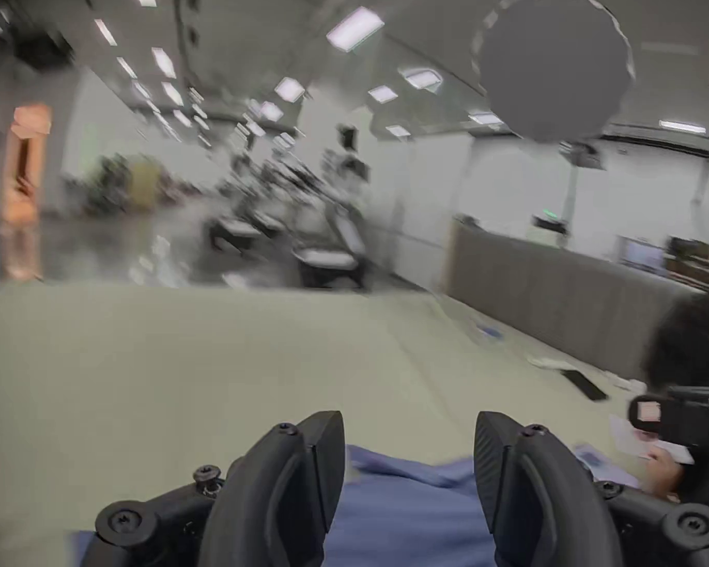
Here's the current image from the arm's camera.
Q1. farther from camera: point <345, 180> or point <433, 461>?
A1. point <345, 180>

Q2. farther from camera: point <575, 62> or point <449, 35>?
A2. point <449, 35>

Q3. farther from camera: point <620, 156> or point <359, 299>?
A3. point <620, 156>

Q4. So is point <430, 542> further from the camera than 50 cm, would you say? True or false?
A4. false

